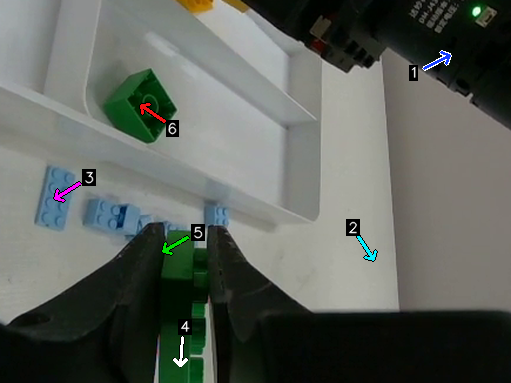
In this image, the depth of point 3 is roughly 0.232 m.
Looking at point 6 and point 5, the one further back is point 6.
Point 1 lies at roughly 0.206 m from the camera.
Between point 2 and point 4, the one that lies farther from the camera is point 2.
